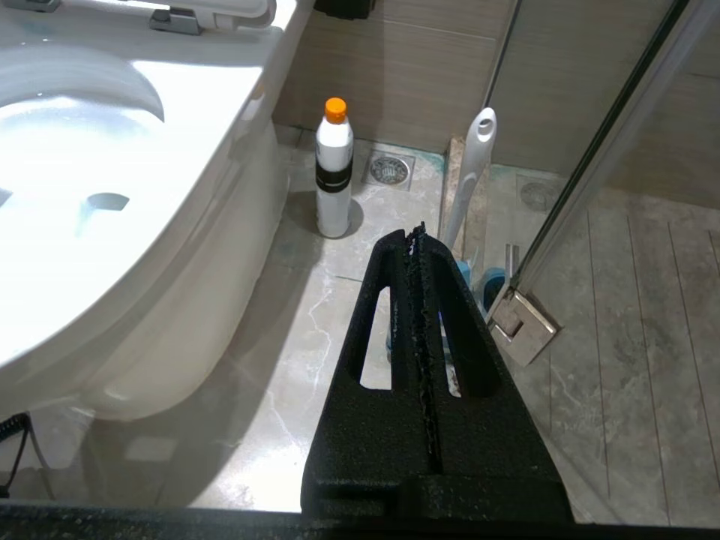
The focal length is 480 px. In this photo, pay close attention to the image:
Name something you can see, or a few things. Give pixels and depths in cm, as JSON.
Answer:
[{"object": "white orange-capped cleaner bottle", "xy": [334, 169], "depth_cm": 72.0}]

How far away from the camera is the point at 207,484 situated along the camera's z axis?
647 millimetres

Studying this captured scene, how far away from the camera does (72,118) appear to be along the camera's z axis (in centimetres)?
56.7

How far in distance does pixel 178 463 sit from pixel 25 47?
53.6 cm

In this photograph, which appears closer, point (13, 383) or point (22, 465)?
point (13, 383)

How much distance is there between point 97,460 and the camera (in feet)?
2.169

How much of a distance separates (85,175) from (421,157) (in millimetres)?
638

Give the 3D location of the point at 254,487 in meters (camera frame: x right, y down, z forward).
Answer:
(-0.142, 0.293, 0.645)

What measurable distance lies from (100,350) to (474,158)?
1.236ft

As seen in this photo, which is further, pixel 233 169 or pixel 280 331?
pixel 280 331

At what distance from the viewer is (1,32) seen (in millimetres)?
522

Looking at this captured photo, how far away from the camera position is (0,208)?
1.789 feet

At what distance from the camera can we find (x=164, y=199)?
1.325ft

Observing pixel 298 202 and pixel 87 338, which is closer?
pixel 87 338

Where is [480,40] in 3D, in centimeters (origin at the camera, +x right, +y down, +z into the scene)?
(21.0, -40.0, 83.8)

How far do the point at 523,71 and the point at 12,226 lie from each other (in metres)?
0.792

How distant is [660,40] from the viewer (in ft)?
0.884

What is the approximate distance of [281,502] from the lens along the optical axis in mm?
638
